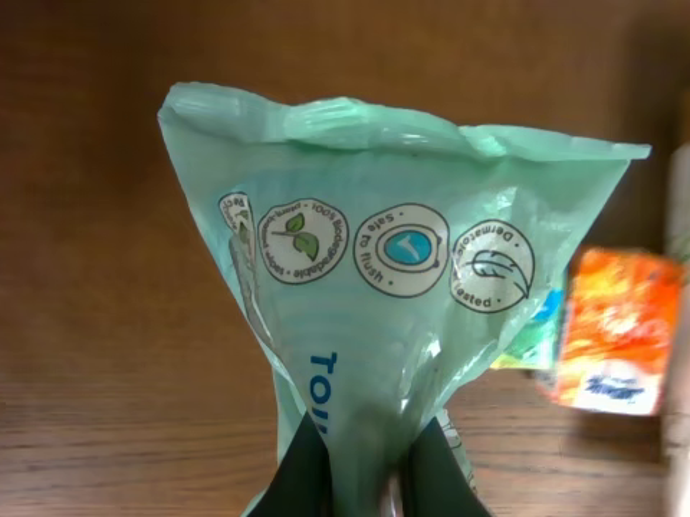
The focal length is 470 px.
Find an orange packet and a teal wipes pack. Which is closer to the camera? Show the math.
Orange packet: pixel (624, 293), depth ~ 21.3 cm
Teal wipes pack: pixel (394, 223), depth ~ 8.3 cm
Compare the depths: 8.3 < 21.3
Answer: teal wipes pack
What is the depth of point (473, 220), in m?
0.085
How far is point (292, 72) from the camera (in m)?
0.212
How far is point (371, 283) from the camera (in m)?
0.081
